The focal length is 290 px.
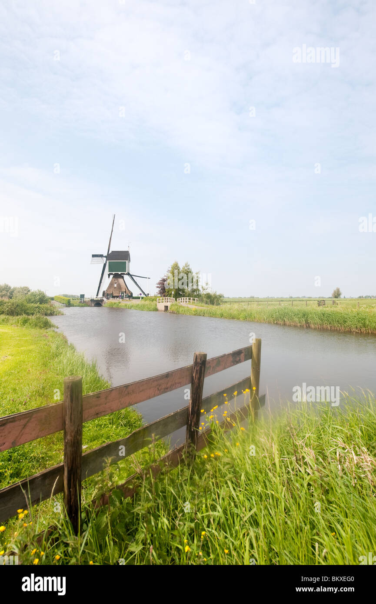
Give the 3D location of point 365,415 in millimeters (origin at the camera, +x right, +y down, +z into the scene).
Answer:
(2823, 1802, 4598)

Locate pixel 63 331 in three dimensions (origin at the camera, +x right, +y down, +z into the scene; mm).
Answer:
(-9779, 2334, 22641)

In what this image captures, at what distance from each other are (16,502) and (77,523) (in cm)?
69

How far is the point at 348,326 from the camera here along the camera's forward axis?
23906 millimetres

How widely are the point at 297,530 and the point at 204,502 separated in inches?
36.3

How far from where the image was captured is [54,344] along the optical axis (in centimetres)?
1303

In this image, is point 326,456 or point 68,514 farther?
point 326,456

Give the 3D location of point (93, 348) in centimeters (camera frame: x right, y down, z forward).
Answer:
(-551, 270, 1688)

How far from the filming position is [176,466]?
3.58m

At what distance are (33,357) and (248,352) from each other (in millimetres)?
8767

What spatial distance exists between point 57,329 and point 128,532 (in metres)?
23.4

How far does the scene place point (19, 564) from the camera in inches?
78.0

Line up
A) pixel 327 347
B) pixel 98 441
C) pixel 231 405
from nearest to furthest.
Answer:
pixel 98 441, pixel 231 405, pixel 327 347

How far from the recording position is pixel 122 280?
7194 cm

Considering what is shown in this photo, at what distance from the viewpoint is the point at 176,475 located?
11.5 ft

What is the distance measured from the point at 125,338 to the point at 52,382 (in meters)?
12.8

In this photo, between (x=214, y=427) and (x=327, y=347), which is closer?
(x=214, y=427)

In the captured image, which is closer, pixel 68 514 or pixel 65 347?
pixel 68 514

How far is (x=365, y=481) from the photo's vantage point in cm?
274

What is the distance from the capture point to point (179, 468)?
3.42 metres

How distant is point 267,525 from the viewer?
7.93ft

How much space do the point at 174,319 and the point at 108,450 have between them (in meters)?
34.5
